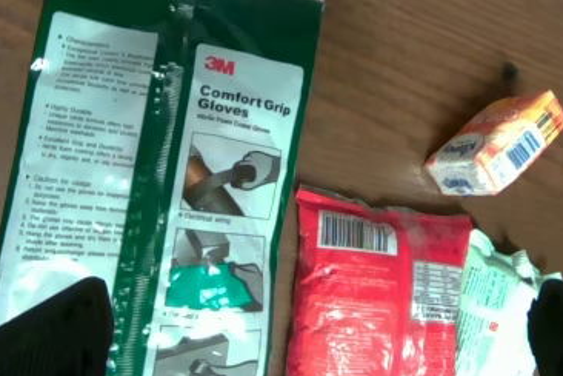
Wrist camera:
(1) gripper close to the green glove pack at pixel [171, 65]: should it move right or left to back off?
Solution: Right
(2) Looking at this photo, which direction (right or left) should the gripper shift to avoid the small orange box at pixel [500, 142]?
Solution: Left
(3) Along the gripper's pointing axis, does a displacement of 6 centimetres bring the fingertips beyond the plane level with the red stick packet at pixel [369, 358]? True or false?
Solution: False
(4) Tell me if the red stick packet at pixel [369, 358] is on the left or right side of the fingertips as seen in the image.
Solution: Right
(5) Toward the small orange box at pixel [500, 142] in the image: is the green glove pack at pixel [171, 65] moved up or down?
Solution: Down
(6) Would moving the gripper ahead by 7.9 centimetres leave its fingertips short of the green glove pack at pixel [171, 65]? True or false?
Solution: True
